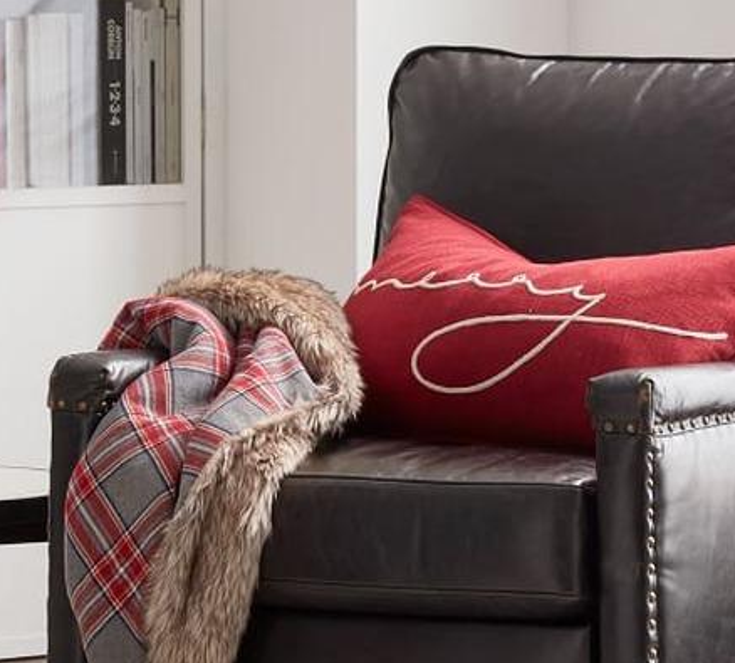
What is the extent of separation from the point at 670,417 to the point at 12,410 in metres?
2.98

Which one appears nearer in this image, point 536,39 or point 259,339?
point 259,339

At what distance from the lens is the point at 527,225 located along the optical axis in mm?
4829

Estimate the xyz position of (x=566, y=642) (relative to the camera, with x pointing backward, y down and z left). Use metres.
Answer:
(-3.87, 0.31, -0.20)

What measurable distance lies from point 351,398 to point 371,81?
2.25m

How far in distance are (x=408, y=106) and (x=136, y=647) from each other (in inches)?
47.9

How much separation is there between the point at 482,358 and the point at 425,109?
2.35 feet

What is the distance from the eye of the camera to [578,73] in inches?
196

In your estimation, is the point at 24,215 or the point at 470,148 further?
the point at 24,215

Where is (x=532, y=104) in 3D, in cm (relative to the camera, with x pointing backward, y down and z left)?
(-493, -29, -21)

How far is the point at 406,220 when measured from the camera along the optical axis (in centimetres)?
485

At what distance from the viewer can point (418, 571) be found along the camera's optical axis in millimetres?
3933

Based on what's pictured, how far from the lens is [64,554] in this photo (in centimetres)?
418

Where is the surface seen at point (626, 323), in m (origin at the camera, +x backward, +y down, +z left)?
(-4.29, -0.01, -0.29)

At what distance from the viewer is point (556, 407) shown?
4.31m

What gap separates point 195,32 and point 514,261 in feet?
7.94

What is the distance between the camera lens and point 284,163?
680 centimetres

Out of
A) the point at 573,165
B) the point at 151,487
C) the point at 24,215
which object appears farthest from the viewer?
the point at 24,215

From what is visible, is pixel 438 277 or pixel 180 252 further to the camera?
pixel 180 252

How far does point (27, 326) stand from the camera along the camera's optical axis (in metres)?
6.69

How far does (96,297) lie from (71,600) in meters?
2.68

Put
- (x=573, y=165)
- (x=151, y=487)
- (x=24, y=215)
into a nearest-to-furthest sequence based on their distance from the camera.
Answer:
(x=151, y=487)
(x=573, y=165)
(x=24, y=215)

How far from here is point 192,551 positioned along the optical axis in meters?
4.03
